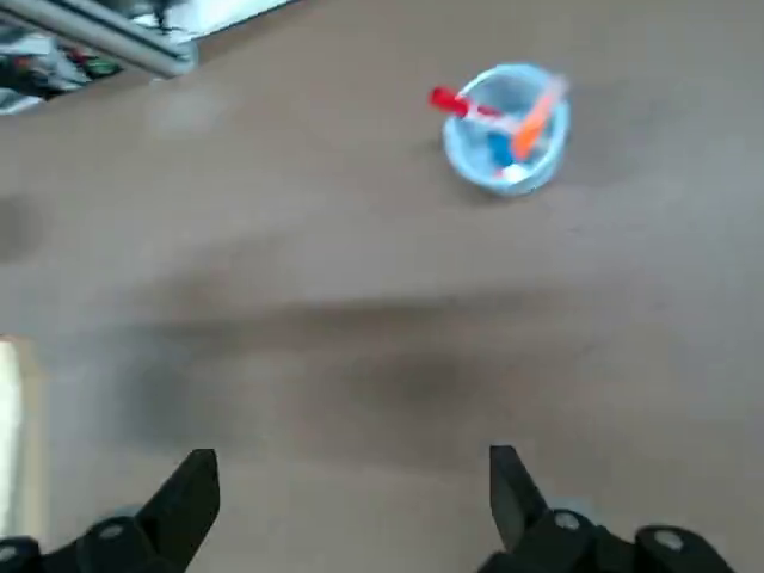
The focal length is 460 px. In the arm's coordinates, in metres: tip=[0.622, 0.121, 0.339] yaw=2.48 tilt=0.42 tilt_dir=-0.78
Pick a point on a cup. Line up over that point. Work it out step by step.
Cup: at (506, 127)
Where the gripper would land: (511, 321)
Offset right in the image ≈ 0.005 m
Offset up in the image ≈ 0.171 m
Image right, in the arm's axes = (cos(yaw), sin(yaw)) = (cos(2.48), sin(2.48)) = (-0.789, 0.614)
Image up, in the arm's axes = (-sin(yaw), cos(yaw)) = (-0.614, -0.789)
Move = offset right × image right + offset up × image up = 0.005 × (-0.789, 0.614) + 0.171 × (-0.614, -0.789) = (-0.109, -0.132) m
Target = tip + move = (0.622, 0.121) + (-0.109, -0.132) = (0.513, -0.011) m
Length of the move = √((-0.109)² + (-0.132)²) = 0.171 m
Already lined up (within 0.02 m)? 0.171 ≥ 0.02, so no
